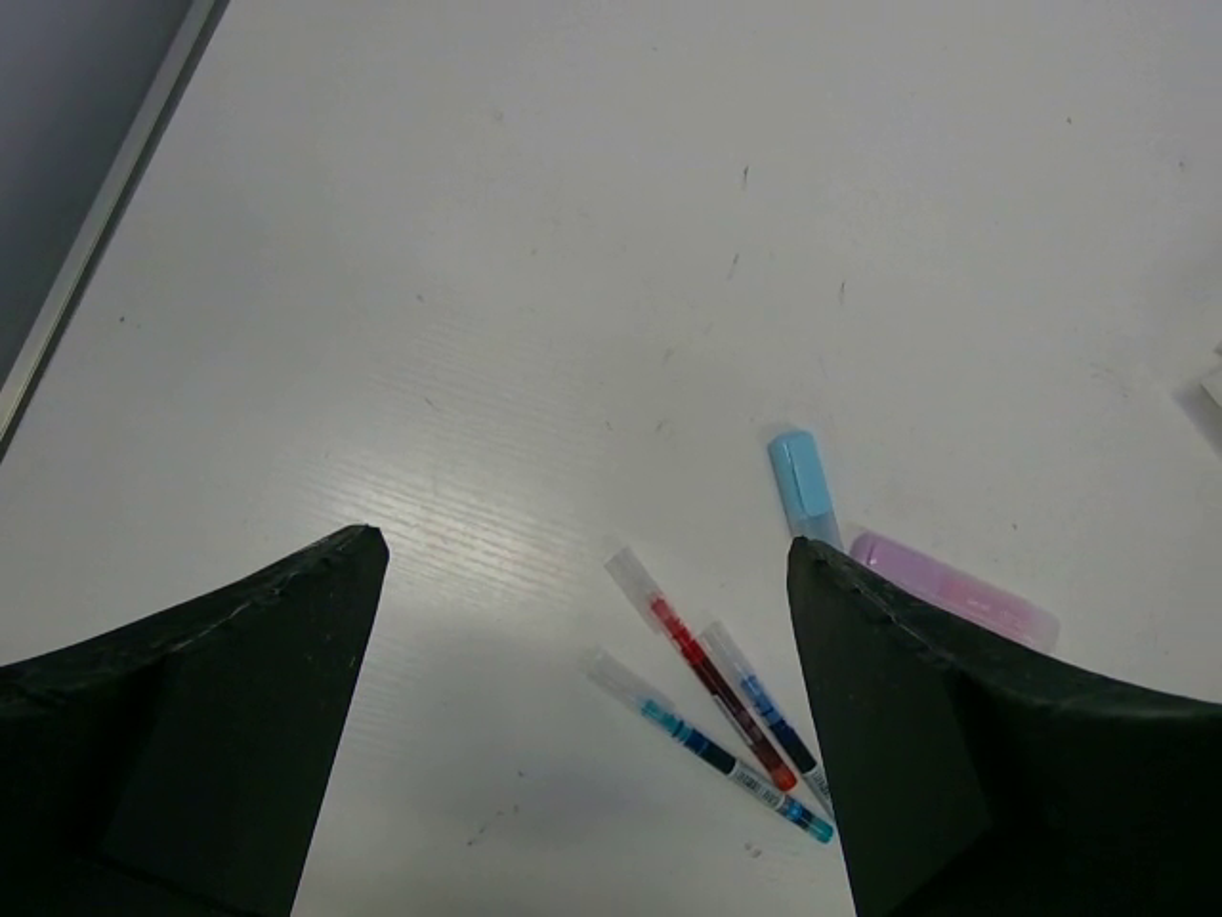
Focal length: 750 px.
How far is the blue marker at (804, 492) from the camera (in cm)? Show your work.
Actual size ≈ 2.5 cm
Edges: (781, 498), (828, 486)
Apparent size = √((828 - 781)² + (498 - 486)²) = 49 px
Distance = focal length · actual size / apparent size = 750 · 2.5 / 49 = 38.3 cm
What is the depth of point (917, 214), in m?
0.437
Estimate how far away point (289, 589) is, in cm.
10.8
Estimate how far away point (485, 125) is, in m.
0.405
